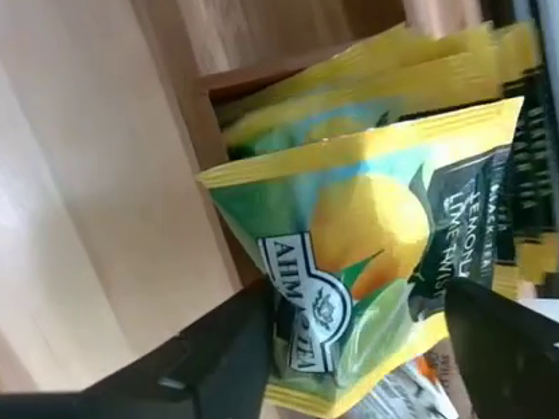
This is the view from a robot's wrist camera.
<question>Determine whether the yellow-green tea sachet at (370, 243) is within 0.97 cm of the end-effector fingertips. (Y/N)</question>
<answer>N.</answer>
